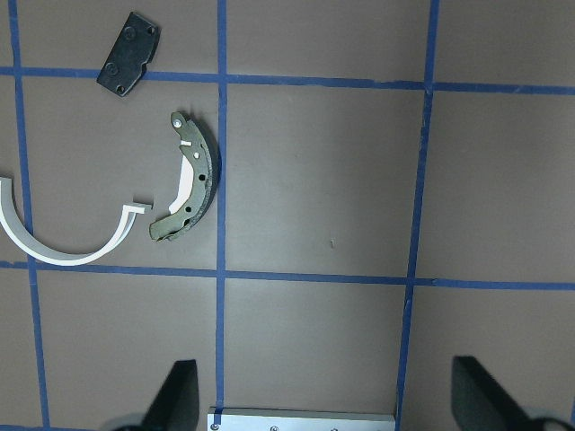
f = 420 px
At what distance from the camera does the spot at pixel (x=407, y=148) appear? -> 49.7 cm
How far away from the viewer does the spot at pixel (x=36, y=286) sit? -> 53.5 cm
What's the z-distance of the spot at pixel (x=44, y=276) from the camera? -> 53.3 cm
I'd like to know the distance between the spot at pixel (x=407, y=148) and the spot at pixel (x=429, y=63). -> 9.9 cm
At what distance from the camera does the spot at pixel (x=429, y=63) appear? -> 47.8 cm
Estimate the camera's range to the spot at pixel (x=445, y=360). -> 54.8 cm
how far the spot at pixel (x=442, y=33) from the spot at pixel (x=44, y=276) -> 56.8 cm
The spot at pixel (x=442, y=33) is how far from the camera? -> 47.2 cm
